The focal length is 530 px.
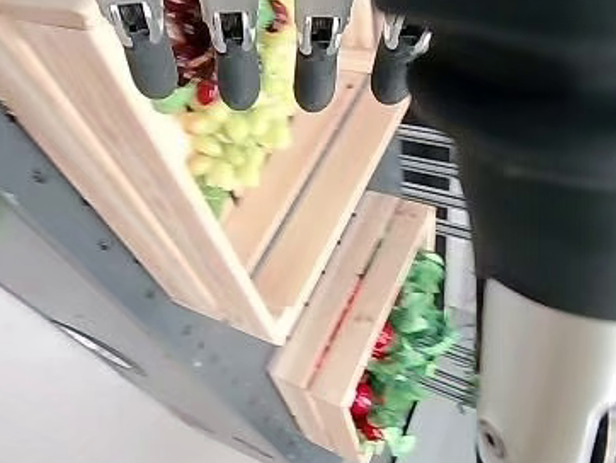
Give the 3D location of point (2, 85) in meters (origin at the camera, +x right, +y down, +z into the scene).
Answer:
(-0.189, -0.089, 0.335)

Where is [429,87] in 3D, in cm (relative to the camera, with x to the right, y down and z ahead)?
(1.6, -1.8, 7.0)

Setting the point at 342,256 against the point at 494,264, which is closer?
the point at 494,264

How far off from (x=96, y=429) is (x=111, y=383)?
0.351ft

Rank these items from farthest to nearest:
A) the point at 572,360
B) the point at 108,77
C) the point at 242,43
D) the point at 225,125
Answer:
1. the point at 225,125
2. the point at 108,77
3. the point at 242,43
4. the point at 572,360

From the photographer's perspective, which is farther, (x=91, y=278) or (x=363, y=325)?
(x=363, y=325)

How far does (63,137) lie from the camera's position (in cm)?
35.0

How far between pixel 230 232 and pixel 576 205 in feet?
1.662

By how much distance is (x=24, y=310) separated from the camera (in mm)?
920

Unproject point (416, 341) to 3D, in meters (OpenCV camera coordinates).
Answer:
(0.174, 0.178, 0.852)

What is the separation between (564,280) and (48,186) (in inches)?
16.12

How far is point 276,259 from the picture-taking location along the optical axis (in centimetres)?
55.0

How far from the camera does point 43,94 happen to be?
0.314 meters

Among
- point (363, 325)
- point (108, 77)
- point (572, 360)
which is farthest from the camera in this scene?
point (363, 325)

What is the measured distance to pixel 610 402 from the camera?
76 mm

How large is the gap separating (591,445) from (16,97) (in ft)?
1.196

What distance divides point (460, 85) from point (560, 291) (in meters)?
0.029

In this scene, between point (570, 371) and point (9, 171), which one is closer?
point (570, 371)

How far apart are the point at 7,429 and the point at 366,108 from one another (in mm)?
849

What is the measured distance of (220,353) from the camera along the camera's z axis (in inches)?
26.25

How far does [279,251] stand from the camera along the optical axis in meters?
0.555

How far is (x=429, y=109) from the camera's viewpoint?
0.072 m

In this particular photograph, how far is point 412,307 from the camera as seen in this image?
2.754ft
